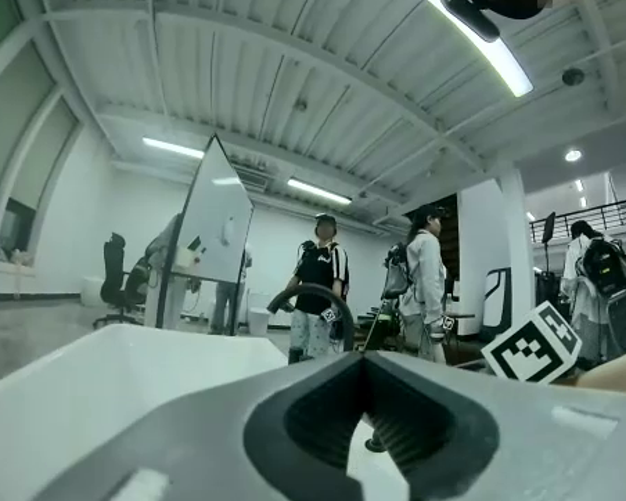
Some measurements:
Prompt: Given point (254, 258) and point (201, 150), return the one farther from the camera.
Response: Point (254, 258).

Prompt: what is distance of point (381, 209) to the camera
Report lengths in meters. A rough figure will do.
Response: 4.2m.

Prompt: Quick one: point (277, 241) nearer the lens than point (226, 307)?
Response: No.

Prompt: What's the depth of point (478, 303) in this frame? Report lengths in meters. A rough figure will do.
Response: 2.3m.

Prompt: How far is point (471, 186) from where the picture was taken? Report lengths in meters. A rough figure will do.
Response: 2.4m.

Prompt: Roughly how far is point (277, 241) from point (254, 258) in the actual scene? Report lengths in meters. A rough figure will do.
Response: 0.6m.

